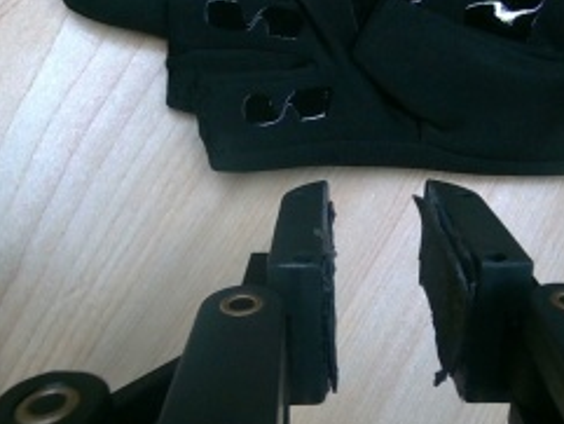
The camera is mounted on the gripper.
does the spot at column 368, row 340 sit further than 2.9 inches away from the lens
Yes
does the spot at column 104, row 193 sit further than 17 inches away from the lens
No
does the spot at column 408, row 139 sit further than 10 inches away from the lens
No
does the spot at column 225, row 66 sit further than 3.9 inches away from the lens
Yes
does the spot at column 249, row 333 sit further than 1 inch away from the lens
Yes
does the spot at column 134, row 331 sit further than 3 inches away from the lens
Yes
